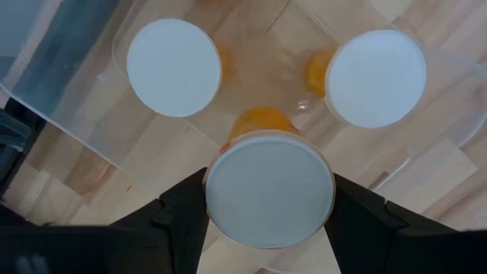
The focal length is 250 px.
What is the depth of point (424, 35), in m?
0.165
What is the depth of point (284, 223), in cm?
8.0
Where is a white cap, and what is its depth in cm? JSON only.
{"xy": [268, 189], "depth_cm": 7.7}
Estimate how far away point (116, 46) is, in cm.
17.8
